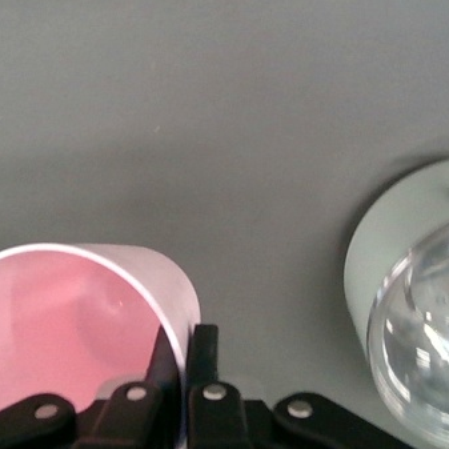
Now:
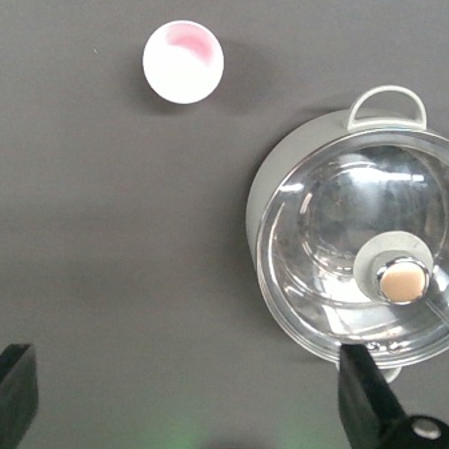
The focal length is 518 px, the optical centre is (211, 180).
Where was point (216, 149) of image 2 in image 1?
[302, 215]
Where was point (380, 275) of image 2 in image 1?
out of view
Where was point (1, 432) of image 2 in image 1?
on the gripper
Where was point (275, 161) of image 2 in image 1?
[375, 233]
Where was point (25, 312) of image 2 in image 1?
hidden
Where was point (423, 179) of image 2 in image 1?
out of view
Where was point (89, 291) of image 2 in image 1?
hidden
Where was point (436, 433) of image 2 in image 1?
on the gripper
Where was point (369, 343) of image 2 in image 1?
out of view
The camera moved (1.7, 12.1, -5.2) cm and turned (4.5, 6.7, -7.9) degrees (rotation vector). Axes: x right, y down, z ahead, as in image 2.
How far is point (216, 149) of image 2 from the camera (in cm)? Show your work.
Match in image 1: (302, 215)
Lens distortion: small
Corrected for the turn = (302, 215) rotated by (-4.5, -6.7, 7.9) degrees = (233, 263)
Parallax in y = 263 - 149 = 114 px
Pixels from centre = 263 - 180 = 83 px
Depth = (focal length * move down - pixels from centre * move ahead) / parallax = (518 * 12.1 - 83 * (-5.2)) / 114 = (6267.8 - (-431.6)) / 114 = 6699.4 / 114 = 58.8 cm
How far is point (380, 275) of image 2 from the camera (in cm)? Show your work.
Match in image 1: out of view, so can't triangulate
Depth by eye ≈ 42.5 cm
